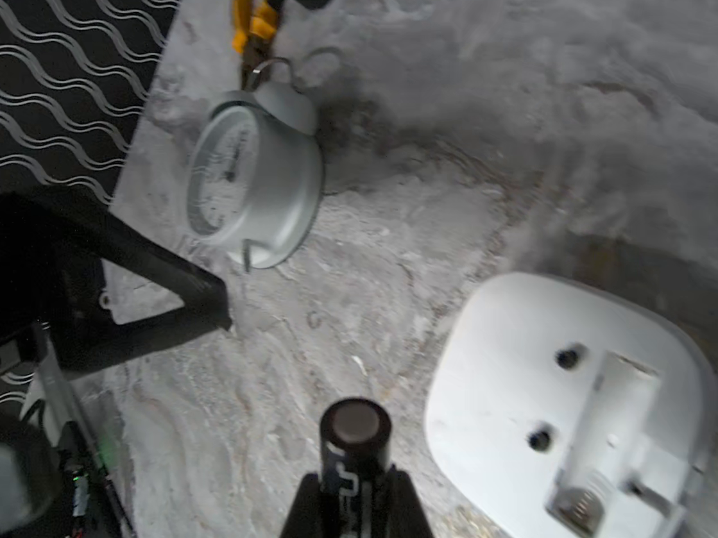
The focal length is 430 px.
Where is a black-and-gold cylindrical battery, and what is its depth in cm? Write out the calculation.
Pixel: (356, 426)
Opposite edges: (321, 511), (387, 511)
Size in the image = 387 - 321 = 66 px
Real size ≈ 1.2 cm
Depth = focal length · real size / size in the image = 430 · 1.2 / 66 = 7.8 cm
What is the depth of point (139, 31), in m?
0.65
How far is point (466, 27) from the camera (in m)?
0.27
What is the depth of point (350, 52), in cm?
33.8
